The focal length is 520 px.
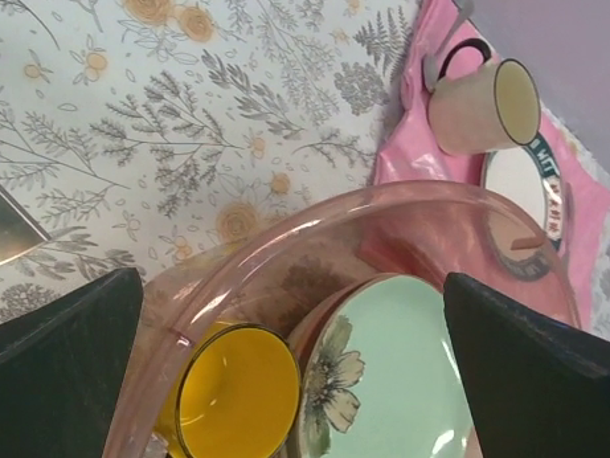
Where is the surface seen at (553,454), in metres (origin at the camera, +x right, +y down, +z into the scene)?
(0.042, 0.038, 0.088)

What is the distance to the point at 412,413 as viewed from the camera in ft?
1.394

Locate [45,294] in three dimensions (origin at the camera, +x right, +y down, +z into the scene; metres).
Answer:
(-0.162, 0.041, 0.320)

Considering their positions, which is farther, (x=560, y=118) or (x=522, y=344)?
(x=560, y=118)

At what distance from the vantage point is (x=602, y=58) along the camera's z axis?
0.666 meters

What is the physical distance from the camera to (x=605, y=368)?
0.079 m

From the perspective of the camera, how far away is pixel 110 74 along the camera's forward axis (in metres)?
0.351

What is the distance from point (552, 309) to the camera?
42.7cm

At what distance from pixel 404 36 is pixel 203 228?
1.047 ft

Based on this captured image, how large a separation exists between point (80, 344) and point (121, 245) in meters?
0.255

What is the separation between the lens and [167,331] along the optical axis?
206mm

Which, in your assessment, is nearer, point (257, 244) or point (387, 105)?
point (257, 244)

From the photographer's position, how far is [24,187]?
0.315 metres

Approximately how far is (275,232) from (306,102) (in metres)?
0.252

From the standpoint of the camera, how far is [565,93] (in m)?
0.746

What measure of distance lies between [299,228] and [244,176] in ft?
0.596

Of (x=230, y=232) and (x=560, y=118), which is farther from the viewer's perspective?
(x=560, y=118)

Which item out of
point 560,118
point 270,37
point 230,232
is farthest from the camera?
point 560,118

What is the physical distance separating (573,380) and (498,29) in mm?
680

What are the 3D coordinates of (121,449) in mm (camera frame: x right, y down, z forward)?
(-68, 81, 190)

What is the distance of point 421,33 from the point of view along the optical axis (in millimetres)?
551

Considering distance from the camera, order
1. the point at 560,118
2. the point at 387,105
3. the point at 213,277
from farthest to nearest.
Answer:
the point at 560,118 > the point at 387,105 > the point at 213,277

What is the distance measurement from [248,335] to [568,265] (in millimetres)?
565
